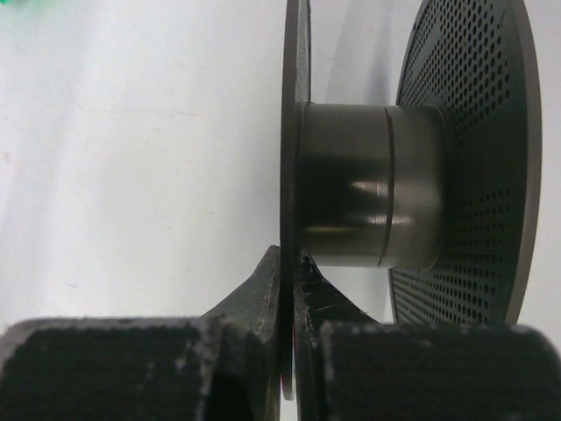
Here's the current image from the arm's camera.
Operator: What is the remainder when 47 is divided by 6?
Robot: 5
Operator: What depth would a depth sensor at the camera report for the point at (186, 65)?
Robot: It's roughly 35.8 centimetres from the lens.
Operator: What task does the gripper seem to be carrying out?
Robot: It seems to be grasping or handling a dark spool-like object by the edge of one of its flanges.
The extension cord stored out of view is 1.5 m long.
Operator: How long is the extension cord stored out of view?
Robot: 1.5 m
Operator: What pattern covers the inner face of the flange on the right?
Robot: It is covered with many small holes or dots arranged in rows.
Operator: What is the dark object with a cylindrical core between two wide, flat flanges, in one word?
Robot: Spool
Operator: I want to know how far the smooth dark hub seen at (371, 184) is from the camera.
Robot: 17.1 centimetres from the camera.
